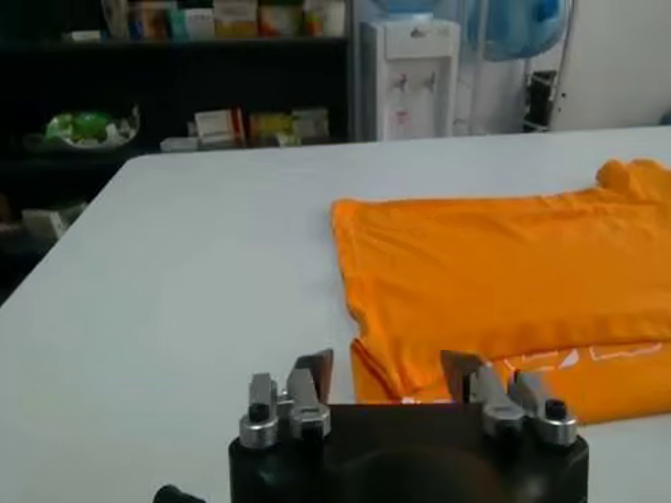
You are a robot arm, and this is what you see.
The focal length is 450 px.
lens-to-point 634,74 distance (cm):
198.2
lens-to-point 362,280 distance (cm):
38.7
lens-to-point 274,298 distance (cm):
38.1
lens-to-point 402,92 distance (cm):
157.2
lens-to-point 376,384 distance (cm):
29.5
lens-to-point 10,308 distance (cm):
39.0
